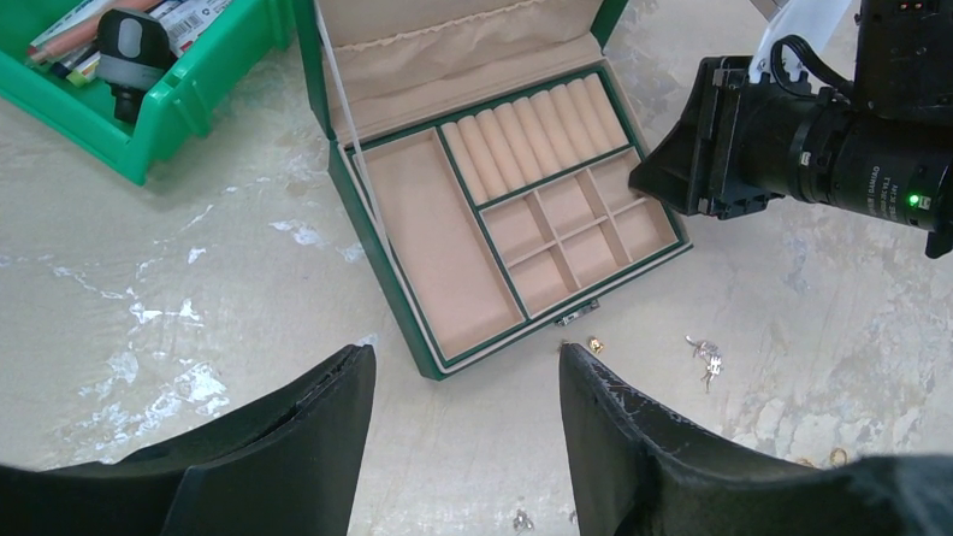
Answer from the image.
### Tapping the silver charm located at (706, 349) on its right edge sends it which way, toward the centre or away from the centre of the image?
toward the centre

### In the camera's view, which way, left or right, should the silver charm be pushed to move it toward the gripper?
left

### Would rotating the camera to the right push the green tray located at (22, 0) further from the centre of view?
yes

